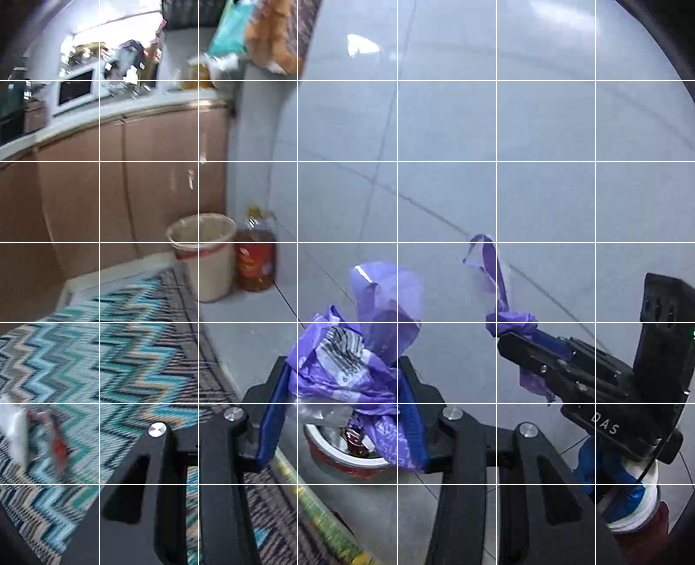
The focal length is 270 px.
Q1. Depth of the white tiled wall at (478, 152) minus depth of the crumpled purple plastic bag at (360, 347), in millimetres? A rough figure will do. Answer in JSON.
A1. {"value_mm": 211}

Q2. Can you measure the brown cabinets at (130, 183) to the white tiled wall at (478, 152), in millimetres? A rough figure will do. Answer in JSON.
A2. {"value_mm": 1170}

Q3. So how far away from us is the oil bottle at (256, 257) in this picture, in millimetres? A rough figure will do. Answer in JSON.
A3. {"value_mm": 986}

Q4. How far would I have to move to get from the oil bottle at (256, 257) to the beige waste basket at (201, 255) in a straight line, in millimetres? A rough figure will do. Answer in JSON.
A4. {"value_mm": 230}

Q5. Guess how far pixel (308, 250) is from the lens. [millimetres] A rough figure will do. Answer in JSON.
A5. {"value_mm": 815}

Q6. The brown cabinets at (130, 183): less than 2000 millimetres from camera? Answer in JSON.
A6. {"value": true}

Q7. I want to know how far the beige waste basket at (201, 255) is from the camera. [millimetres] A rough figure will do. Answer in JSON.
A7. {"value_mm": 811}

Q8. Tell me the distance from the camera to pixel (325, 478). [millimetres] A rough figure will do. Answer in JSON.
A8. {"value_mm": 567}

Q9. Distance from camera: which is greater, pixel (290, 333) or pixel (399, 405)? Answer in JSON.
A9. {"value": "pixel (290, 333)"}

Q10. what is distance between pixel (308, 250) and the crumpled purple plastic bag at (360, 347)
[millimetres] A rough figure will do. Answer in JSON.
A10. {"value_mm": 741}

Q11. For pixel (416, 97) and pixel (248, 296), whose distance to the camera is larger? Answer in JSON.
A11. {"value": "pixel (248, 296)"}

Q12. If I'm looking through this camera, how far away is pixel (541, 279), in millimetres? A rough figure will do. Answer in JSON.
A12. {"value_mm": 282}

